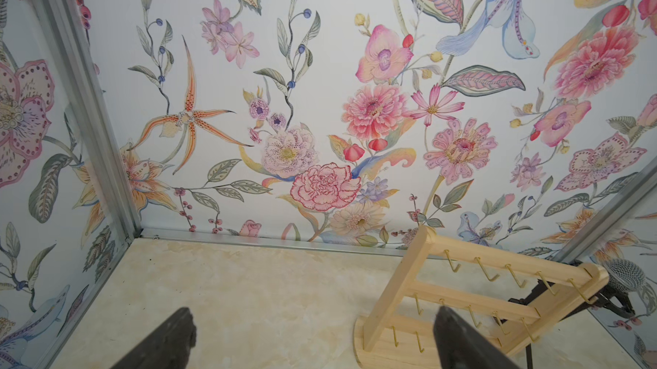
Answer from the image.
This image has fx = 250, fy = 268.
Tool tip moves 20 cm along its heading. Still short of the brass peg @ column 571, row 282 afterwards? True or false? false
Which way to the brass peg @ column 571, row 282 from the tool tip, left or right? Right!
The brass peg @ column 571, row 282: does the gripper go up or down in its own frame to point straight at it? Down
